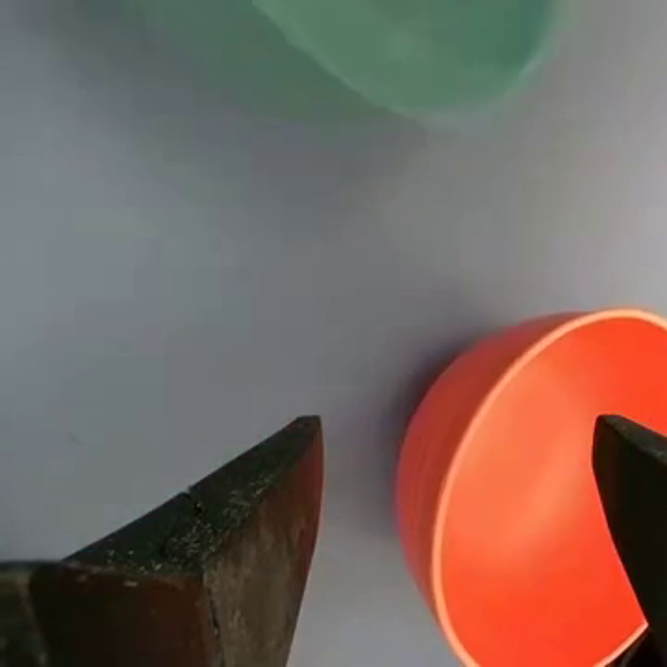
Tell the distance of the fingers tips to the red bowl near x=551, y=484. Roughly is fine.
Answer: The gap is 0.22 m.
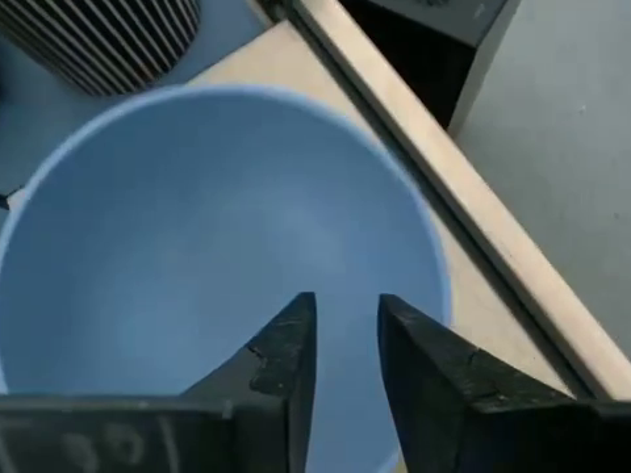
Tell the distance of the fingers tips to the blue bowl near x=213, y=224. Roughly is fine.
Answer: The gap is 0.13 m.
